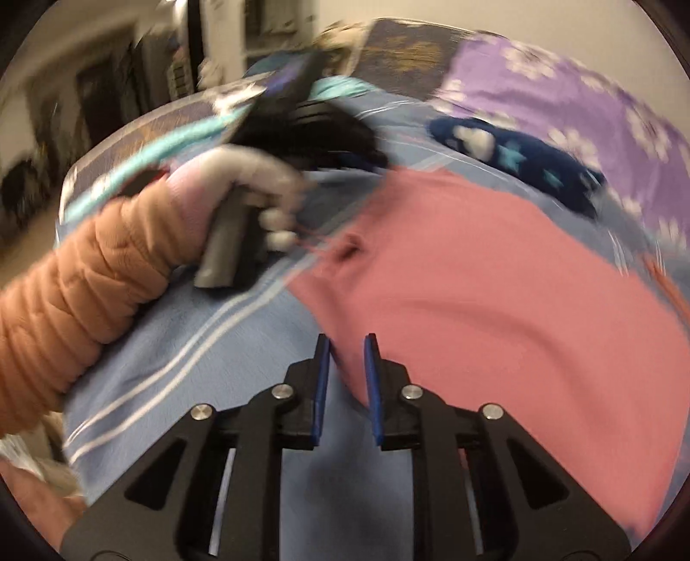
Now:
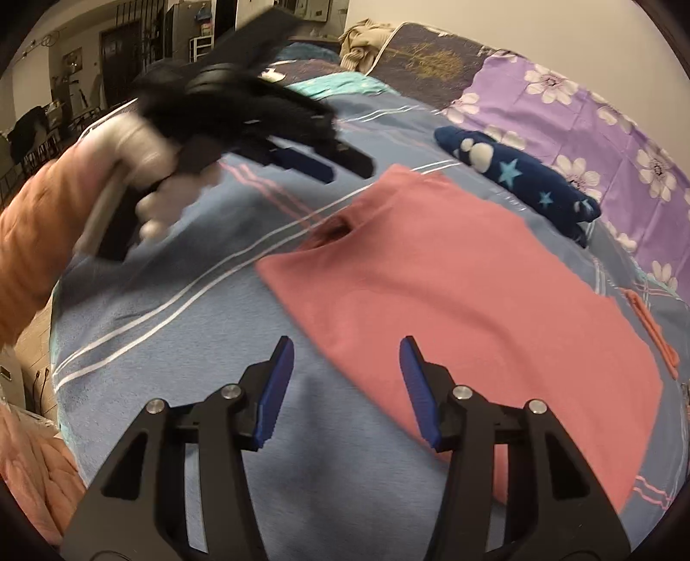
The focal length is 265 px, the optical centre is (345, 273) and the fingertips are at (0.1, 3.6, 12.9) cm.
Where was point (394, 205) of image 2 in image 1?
[405, 209]
